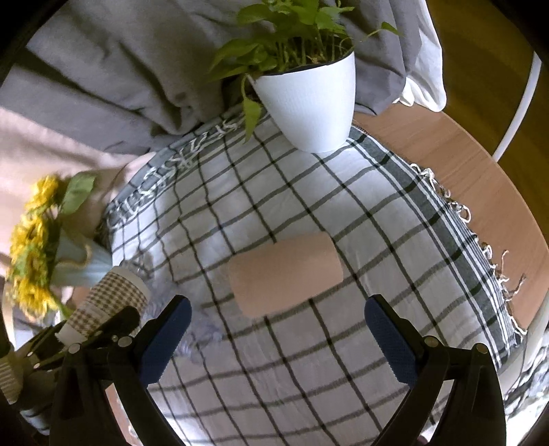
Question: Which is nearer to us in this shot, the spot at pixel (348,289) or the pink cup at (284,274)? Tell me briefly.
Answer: The pink cup at (284,274) is the nearer one.

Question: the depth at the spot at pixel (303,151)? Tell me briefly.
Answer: 322 millimetres, roughly.

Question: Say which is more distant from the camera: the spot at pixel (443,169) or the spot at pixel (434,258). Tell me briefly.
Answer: I'd go with the spot at pixel (443,169).

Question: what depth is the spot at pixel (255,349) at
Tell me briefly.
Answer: Somewhere near 240 millimetres.

